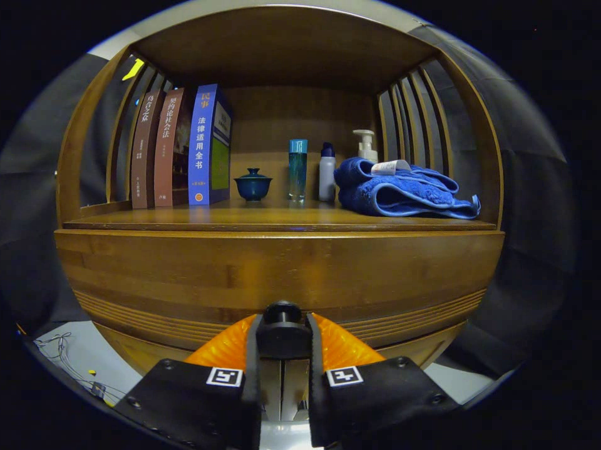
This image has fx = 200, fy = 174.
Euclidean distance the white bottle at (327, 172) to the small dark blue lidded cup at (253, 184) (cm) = 14.6
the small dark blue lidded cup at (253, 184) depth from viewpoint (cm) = 35.6
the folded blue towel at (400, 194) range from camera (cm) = 19.7
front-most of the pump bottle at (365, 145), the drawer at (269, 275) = drawer
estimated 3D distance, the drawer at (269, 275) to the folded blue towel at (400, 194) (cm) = 16.2
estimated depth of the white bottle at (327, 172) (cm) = 39.1
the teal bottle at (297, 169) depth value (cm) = 38.2
